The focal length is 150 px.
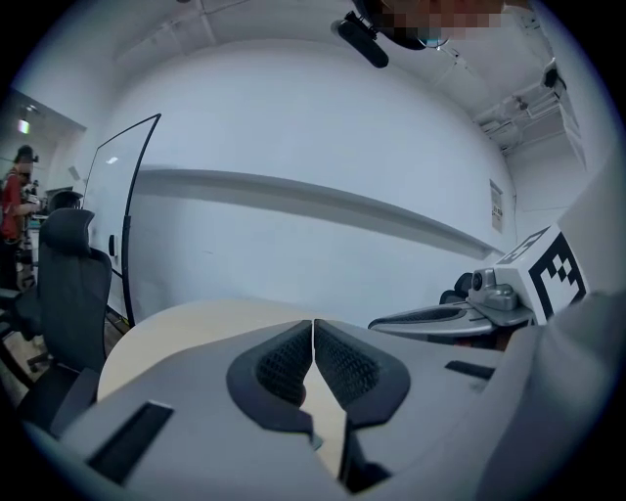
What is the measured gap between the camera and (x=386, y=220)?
112.0 cm

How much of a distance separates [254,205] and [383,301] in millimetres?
1291

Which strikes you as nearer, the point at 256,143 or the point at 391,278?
the point at 256,143

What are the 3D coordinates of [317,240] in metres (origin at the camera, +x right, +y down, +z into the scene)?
(0.024, -0.067, 1.077)

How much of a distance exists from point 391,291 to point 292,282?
82.9 centimetres

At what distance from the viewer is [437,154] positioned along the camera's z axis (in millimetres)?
1026

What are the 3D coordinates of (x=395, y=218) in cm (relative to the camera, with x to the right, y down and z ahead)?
(67.9, -25.6, 112.7)

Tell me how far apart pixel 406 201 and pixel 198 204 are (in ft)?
5.431

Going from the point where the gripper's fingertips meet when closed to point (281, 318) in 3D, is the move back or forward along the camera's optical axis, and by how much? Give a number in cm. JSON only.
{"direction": "forward", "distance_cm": 76.1}

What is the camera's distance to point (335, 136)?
3.099ft

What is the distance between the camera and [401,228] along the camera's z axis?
1.135m

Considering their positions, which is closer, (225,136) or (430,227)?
(225,136)

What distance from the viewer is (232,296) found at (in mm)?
1035

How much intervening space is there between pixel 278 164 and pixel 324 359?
1090mm

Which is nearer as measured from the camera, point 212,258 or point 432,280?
point 212,258

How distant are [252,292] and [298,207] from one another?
0.721m

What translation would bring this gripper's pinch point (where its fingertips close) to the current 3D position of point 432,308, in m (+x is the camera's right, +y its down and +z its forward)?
(0.126, 0.014, 0.024)

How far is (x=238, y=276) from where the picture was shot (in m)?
1.034

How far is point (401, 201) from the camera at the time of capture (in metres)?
1.016

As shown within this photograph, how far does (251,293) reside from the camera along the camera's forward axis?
3.438 ft

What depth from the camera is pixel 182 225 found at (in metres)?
0.973

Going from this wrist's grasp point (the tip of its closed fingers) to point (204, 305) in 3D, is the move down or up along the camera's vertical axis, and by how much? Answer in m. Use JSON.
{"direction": "down", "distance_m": 0.317}

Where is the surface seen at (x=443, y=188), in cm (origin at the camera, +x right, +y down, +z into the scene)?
(119.8, -56.6, 105.0)

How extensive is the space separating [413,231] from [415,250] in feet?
0.542

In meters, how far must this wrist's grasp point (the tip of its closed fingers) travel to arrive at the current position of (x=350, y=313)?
1.149
